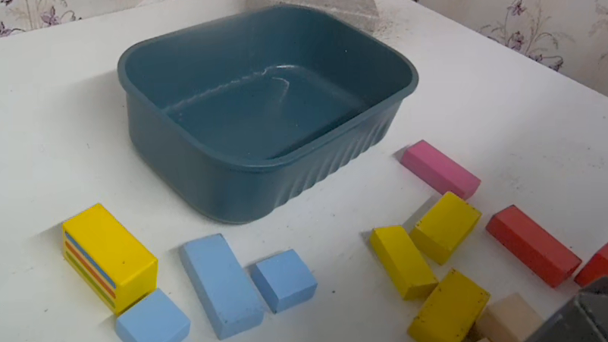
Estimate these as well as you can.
Tallying items from right to left across the image, does the blue building block seen at (233, 305) get tallied before the yellow block seen at (107, 255)?
yes
Does the left half of the photo contain less or more of the yellow block seen at (107, 255) than the right half?
more
